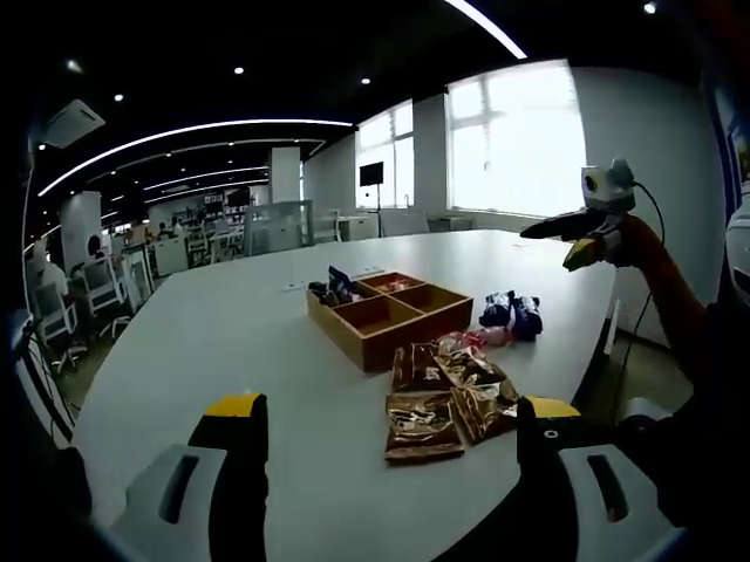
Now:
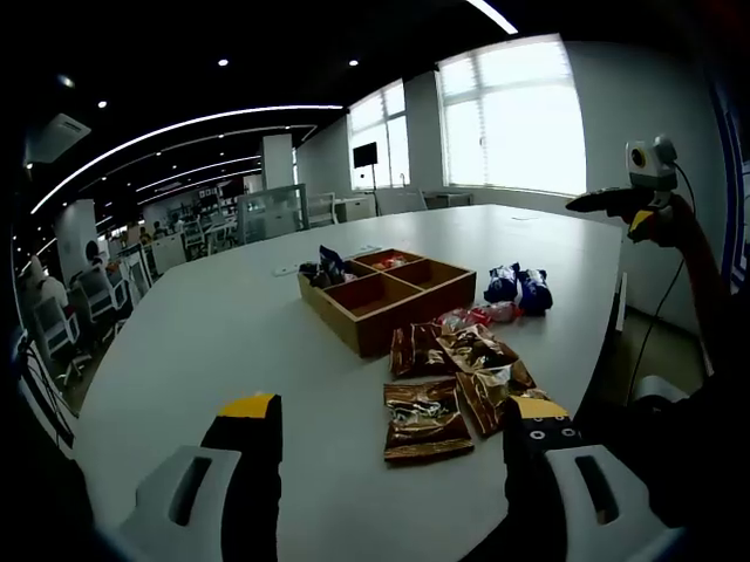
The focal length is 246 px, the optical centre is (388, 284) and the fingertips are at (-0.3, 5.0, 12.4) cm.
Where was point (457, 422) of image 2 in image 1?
[450, 429]
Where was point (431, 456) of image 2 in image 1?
[426, 457]
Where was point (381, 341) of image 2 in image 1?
[384, 358]
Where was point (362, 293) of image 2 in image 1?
[368, 313]
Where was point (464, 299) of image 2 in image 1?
[461, 323]
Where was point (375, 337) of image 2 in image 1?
[378, 354]
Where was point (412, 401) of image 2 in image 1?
[411, 410]
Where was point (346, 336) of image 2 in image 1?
[351, 352]
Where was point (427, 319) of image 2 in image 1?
[426, 339]
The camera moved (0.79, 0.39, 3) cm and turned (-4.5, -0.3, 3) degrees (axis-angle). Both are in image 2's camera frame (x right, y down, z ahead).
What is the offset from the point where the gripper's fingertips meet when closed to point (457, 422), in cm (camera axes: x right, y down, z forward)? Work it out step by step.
Match in image 1: (450, 429)
Lens distortion: too large to triangulate
Depth ≈ 15.7 cm
Right of the camera ≈ 5.1 cm
Down from the camera ≈ 10.2 cm
Offset = (right, down, depth) - fingertips = (5.1, 10.2, 15.7) - (-0.3, 5.0, 12.4) = (5.4, 5.2, 3.3) cm
Would closing now pinch that exact spot? no
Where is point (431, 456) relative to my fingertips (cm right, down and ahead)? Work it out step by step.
Match in image 1: (426, 457)
Lens distortion: too large to triangulate
Depth ≈ 13.8 cm
Right of the camera ≈ 3.0 cm
Down from the camera ≈ 11.8 cm
Offset = (right, down, depth) - fingertips = (3.0, 11.8, 13.8) - (-0.3, 5.0, 12.4) = (3.3, 6.8, 1.4) cm
Would closing now pinch that exact spot? no
